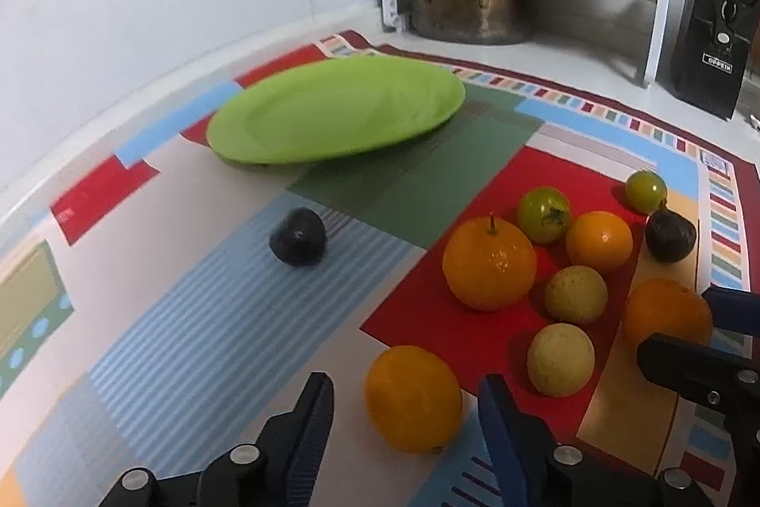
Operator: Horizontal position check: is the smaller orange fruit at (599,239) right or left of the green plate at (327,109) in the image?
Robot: right
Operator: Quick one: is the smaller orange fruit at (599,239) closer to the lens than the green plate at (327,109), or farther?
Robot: closer
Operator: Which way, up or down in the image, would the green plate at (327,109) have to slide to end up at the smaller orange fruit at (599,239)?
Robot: down
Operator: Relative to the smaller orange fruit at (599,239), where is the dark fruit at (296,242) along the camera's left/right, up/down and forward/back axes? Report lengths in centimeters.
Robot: left: 14.1, down: 0.0, forward: 1.8
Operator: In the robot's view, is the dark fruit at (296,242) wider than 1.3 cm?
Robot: yes
